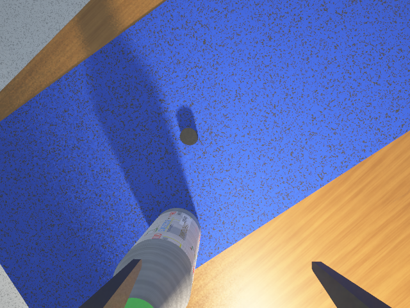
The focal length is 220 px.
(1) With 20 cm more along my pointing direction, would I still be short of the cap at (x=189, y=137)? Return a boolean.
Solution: False
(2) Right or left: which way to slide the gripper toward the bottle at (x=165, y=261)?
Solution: Left.
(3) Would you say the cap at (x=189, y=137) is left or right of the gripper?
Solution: Left.
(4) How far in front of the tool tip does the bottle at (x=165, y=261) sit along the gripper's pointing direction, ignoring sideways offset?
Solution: About 4 cm.
